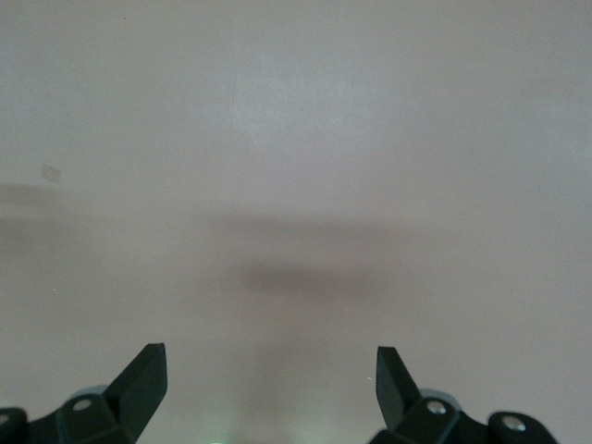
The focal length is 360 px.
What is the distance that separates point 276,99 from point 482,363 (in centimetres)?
56.3

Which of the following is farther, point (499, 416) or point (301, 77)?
point (301, 77)

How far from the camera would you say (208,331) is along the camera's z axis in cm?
60.9

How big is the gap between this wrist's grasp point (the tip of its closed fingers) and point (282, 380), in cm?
51.2

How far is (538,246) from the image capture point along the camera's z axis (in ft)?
1.901

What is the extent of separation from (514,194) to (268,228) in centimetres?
39.5

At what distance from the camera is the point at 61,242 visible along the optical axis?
58.0cm

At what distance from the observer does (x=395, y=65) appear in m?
0.527

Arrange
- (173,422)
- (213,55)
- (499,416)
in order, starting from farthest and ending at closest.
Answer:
1. (173,422)
2. (213,55)
3. (499,416)

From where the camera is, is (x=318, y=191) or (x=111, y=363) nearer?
(x=318, y=191)

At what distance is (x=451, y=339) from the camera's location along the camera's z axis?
24.06 inches

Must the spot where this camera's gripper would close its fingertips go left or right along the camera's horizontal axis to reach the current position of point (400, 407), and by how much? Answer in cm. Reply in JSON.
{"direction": "right", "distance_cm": 4.4}

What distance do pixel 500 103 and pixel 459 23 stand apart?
132 millimetres

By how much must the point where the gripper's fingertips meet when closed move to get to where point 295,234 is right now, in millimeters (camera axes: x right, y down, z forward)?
(6, -42, 412)

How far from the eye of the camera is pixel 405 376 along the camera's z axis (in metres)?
0.123

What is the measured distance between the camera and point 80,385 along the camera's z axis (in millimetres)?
631

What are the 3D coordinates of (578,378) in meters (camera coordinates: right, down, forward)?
(0.493, 0.273, 0.624)

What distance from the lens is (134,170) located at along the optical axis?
55.8 centimetres

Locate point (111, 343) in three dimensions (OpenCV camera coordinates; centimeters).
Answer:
(-32.3, 20.8, 61.5)

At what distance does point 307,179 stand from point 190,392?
42.9cm

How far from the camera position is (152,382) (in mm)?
136

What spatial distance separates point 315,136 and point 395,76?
147 mm

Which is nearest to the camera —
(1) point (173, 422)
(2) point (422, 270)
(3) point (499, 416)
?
(3) point (499, 416)

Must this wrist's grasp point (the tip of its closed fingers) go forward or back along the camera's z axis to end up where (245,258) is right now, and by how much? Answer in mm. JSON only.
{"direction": "forward", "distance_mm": 420}

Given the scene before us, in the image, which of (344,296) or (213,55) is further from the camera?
(344,296)

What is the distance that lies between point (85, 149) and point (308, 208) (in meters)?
0.359

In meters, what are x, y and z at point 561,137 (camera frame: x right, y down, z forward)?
(0.406, -0.133, 0.546)
